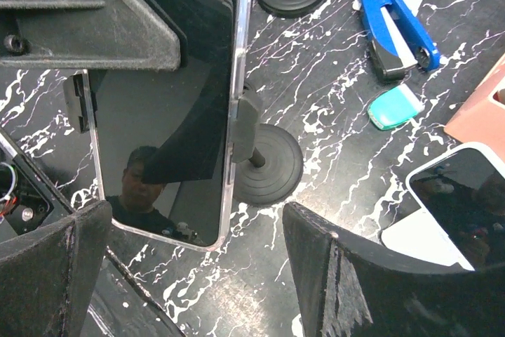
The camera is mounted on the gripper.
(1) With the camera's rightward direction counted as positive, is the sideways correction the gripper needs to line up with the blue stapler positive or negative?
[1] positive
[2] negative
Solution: 1
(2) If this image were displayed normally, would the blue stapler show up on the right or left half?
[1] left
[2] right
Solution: 2
